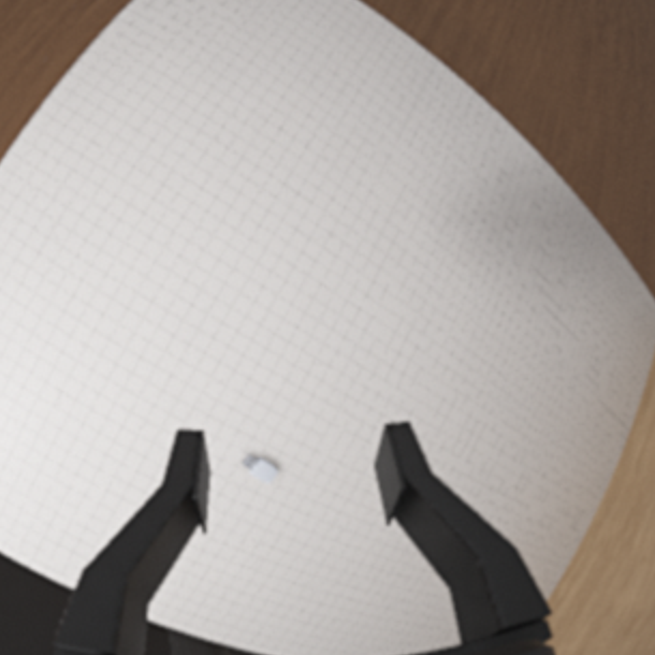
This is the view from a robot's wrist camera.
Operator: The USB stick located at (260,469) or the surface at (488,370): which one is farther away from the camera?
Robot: surface at (488,370)
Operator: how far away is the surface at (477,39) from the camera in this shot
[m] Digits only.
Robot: 1.485
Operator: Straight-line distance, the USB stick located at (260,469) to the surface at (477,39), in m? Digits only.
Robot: 1.802
